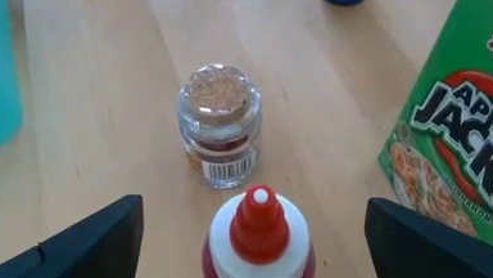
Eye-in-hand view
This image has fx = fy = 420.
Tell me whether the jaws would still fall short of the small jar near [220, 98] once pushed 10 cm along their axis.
no
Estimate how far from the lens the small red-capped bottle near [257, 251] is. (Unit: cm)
10.2
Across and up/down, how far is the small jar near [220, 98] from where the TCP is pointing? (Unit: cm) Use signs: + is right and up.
(-0.8, +1.1)
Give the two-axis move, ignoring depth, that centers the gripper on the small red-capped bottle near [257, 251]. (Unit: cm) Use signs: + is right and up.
(+0.1, -0.5)
